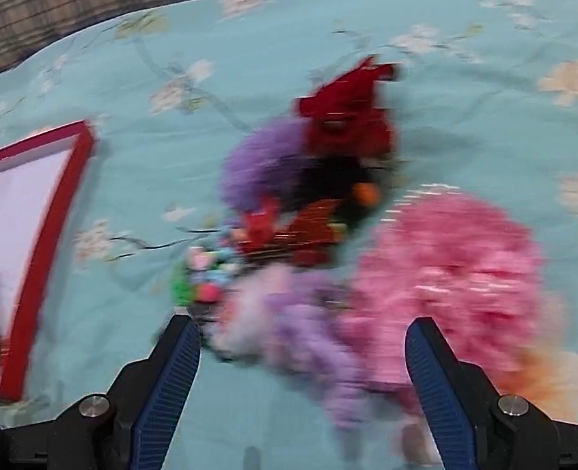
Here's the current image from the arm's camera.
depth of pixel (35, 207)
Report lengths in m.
approx. 0.37 m

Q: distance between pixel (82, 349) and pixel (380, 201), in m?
approx. 0.23 m

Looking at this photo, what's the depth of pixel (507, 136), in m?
approx. 0.25 m

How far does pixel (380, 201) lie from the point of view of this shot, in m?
approx. 0.25 m

